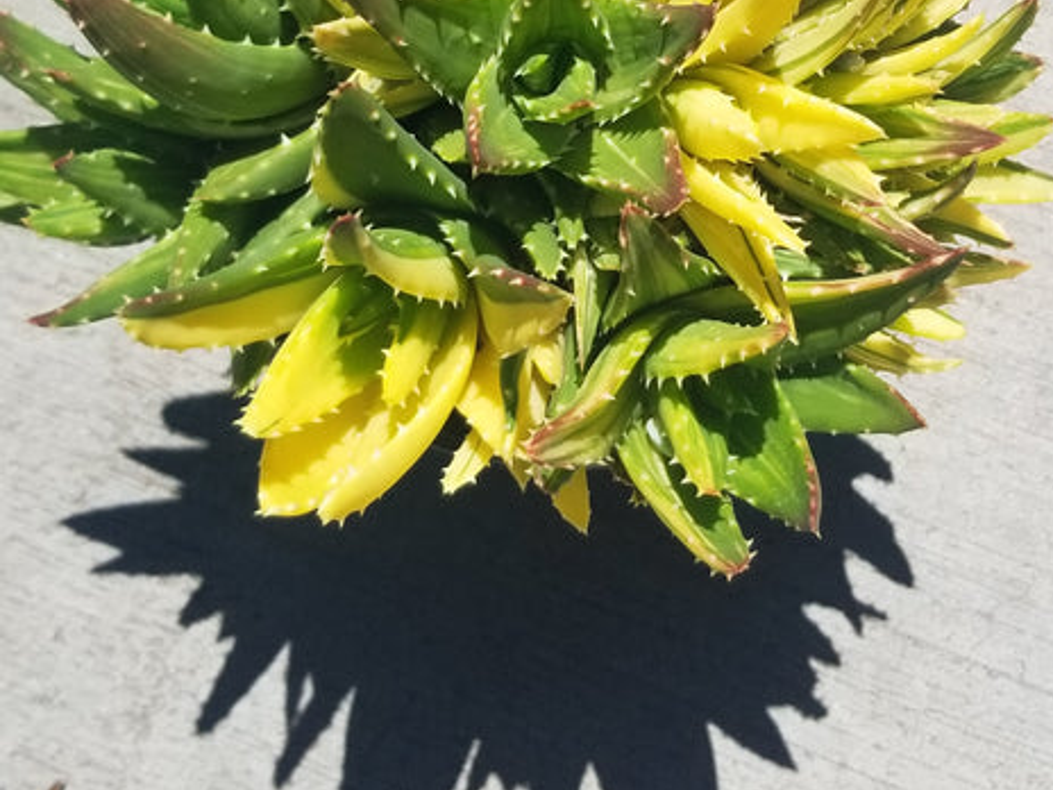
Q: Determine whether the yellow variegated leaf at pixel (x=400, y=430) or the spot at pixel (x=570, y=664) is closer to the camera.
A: yellow variegated leaf at pixel (x=400, y=430)
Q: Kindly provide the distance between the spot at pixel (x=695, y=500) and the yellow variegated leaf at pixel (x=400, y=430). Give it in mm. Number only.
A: 61
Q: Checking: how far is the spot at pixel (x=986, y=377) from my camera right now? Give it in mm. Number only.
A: 579
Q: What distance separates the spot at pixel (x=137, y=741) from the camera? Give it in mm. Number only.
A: 574
